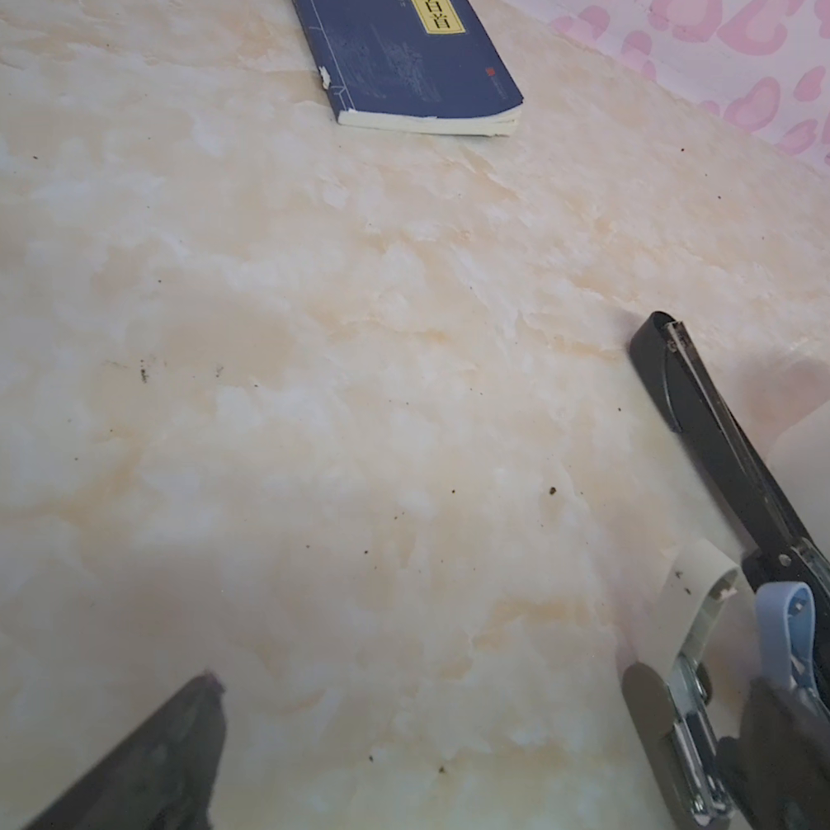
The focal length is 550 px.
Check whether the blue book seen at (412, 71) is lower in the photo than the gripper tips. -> No.
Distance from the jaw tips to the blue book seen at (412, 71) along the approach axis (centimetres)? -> 35.3 centimetres.
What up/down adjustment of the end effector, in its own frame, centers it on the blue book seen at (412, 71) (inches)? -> The gripper should go 4.0 inches up.
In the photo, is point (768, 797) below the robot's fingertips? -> Yes.
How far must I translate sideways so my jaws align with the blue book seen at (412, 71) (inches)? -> Something like 1.5 inches to the left.
